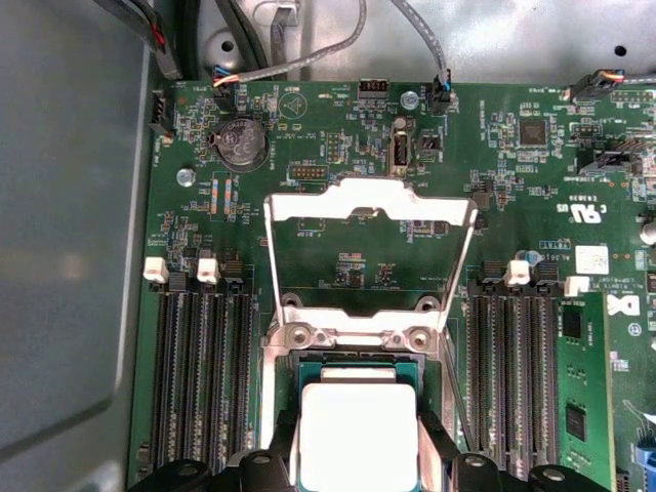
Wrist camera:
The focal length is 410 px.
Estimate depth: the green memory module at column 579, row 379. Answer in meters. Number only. 0.14
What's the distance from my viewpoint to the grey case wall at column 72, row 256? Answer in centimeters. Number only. 13
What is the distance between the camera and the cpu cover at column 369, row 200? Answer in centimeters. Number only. 12
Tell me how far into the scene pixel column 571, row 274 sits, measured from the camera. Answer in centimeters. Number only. 16
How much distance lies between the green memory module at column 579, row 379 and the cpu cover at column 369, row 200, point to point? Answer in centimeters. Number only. 10
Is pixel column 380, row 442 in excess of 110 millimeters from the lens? yep
